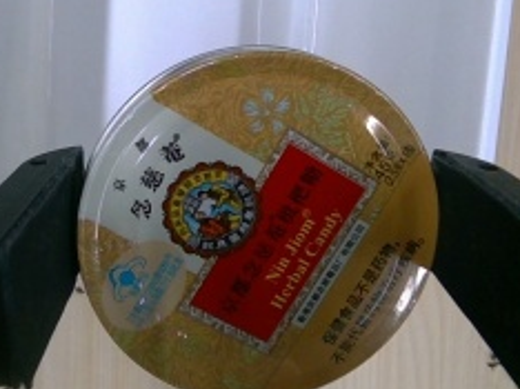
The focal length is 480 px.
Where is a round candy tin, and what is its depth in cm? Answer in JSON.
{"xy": [261, 212], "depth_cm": 8.5}
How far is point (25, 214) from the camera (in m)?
0.07
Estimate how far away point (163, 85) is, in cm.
8.0
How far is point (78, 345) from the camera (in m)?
0.28
